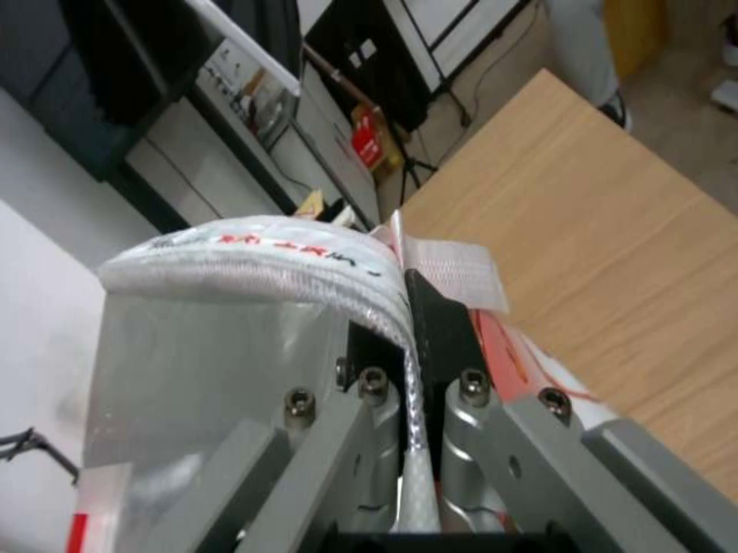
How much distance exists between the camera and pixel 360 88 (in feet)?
8.377

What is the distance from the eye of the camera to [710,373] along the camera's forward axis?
0.948 feet

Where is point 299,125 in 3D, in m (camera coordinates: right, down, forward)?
(-0.331, -0.541, 1.725)

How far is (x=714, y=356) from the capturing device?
292mm

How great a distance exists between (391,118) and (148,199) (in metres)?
2.100

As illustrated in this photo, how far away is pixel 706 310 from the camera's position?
310 millimetres

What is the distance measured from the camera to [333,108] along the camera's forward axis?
243.4cm

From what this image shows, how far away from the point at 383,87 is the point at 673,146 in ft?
5.740

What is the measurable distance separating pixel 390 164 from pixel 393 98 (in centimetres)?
39.8

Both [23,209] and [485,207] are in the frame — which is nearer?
[485,207]

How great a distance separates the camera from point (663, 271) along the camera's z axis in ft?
1.145

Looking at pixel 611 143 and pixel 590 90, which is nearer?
pixel 611 143

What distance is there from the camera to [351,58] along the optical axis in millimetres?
2452

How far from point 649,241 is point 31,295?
1.041 m

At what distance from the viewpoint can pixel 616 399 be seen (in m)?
0.325

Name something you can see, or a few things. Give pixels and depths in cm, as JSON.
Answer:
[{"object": "table", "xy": [615, 223], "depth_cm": 40.7}]

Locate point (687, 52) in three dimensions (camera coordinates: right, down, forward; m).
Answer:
(1.206, -0.654, 1.399)
